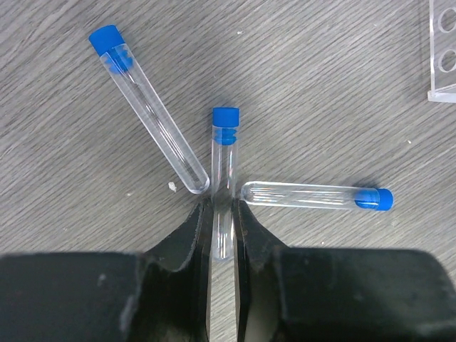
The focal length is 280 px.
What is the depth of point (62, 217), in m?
0.145
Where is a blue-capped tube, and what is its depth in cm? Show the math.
Location: (119, 62)
Edge pixels: (99, 28), (200, 192)
Apparent span = sqrt((200 - 99)^2 + (192 - 28)^2) = 193 px
Real span ≈ 8.7 cm
Distance from the camera = focal length * real span / apparent span = 280 * 8.7 / 193 = 12.6 cm
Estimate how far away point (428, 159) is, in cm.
16.1
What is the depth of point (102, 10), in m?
0.119
